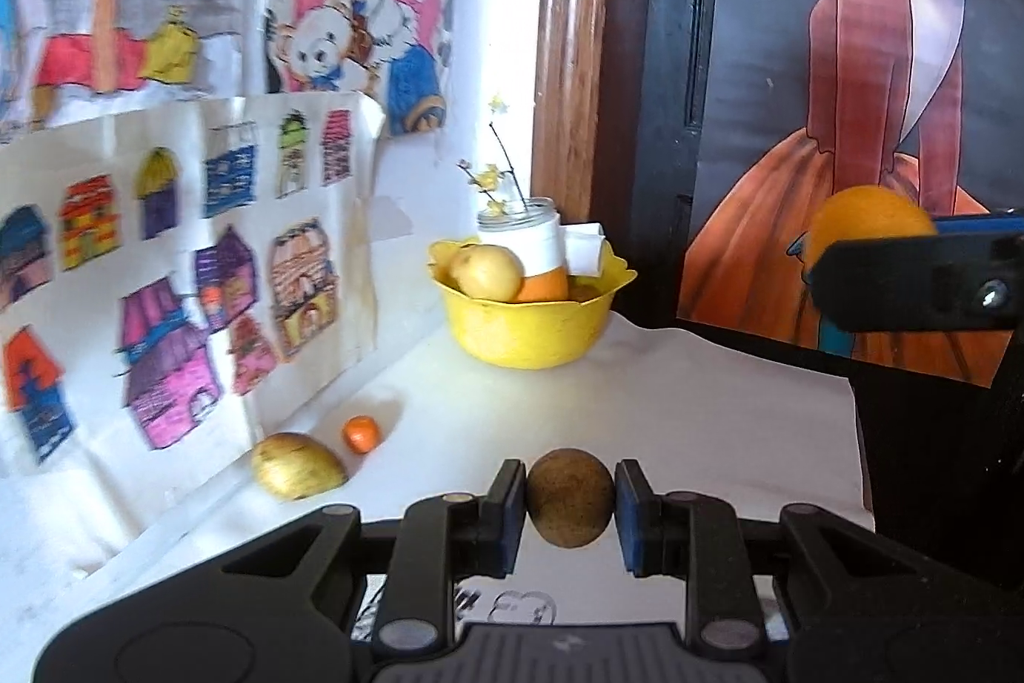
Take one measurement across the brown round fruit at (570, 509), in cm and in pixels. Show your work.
True span ~ 2.6 cm
Opposite edges: (570, 448), (570, 549)
Span in the image = 549 - 448 = 101 px
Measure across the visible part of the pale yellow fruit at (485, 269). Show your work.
True span ~ 4.8 cm
Opposite edges: (482, 299), (489, 244)
Span in the image = sqrt((489 - 482)**2 + (299 - 244)**2) = 55 px
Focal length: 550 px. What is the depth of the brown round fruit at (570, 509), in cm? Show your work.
Distance = focal length * true span / span in the image = 550 * 2.6 / 101 = 14.2 cm
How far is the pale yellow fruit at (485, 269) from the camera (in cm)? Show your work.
Distance = focal length * true span / span in the image = 550 * 4.8 / 55 = 48.0 cm
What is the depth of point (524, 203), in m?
0.542
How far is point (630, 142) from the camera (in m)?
0.776
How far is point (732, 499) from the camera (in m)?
0.414
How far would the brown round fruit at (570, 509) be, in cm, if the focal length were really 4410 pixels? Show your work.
Distance = focal length * true span / span in the image = 4410 * 2.6 / 101 = 113.5 cm
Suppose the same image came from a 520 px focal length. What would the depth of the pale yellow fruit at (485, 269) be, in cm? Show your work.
Distance = focal length * true span / span in the image = 520 * 4.8 / 55 = 45.4 cm
